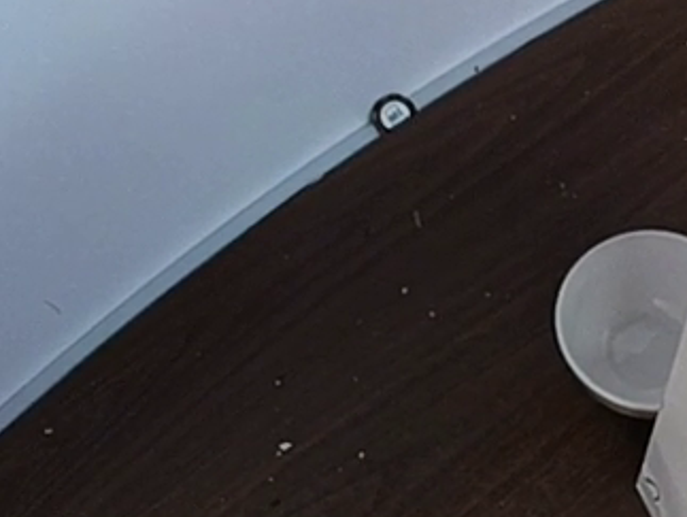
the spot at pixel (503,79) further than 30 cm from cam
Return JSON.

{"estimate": true}

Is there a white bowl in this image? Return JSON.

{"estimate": true}

